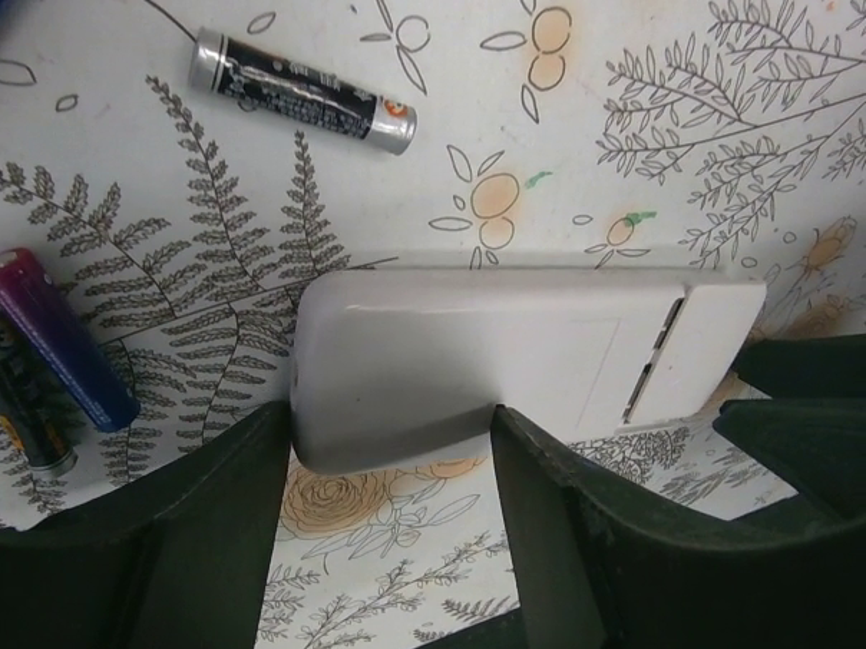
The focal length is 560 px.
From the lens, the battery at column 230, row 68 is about 9.6cm away.
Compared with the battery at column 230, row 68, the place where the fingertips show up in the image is lower.
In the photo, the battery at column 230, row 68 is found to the left of the gripper.
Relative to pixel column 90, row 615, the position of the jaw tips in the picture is higher.
